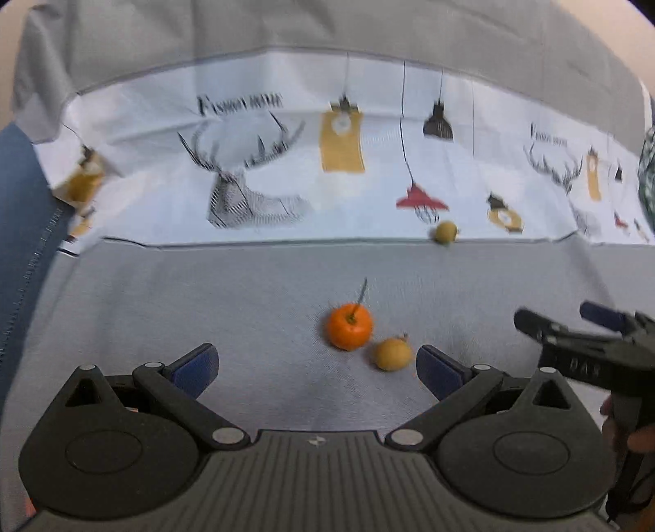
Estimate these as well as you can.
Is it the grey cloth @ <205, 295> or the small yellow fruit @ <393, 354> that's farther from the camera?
The grey cloth.

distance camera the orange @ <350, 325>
About 248 mm.

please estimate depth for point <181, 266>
About 296 mm.

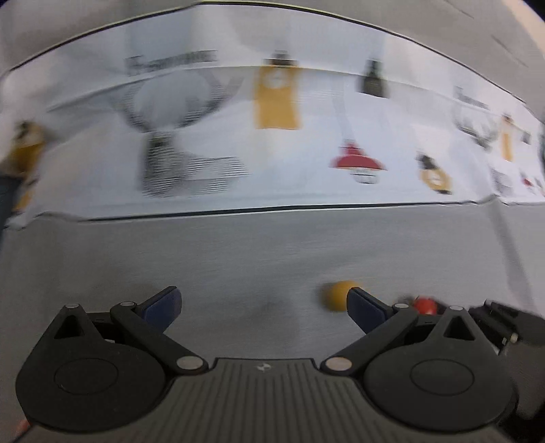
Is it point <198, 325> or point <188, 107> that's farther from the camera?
Point <188, 107>.

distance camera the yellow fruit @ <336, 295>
About 217 mm.

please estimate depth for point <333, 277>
About 233 mm.

